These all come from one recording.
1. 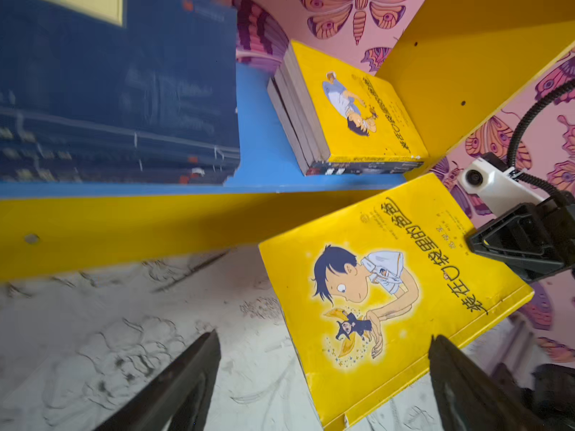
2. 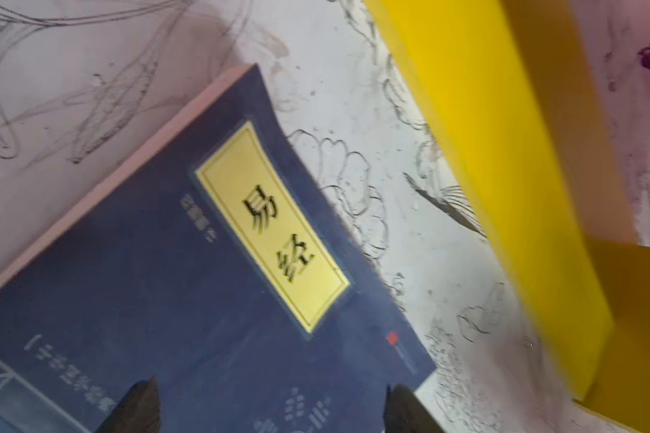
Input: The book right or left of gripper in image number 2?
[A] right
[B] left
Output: B
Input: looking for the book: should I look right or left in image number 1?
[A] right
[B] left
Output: A
